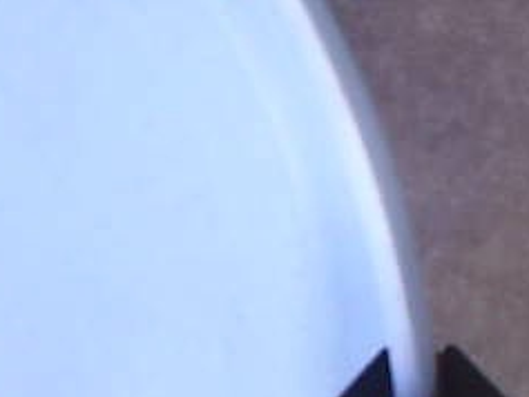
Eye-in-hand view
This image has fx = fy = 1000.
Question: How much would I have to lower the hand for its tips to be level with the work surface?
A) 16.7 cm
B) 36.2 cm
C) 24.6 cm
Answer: A

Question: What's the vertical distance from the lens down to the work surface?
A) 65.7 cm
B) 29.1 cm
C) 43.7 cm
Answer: B

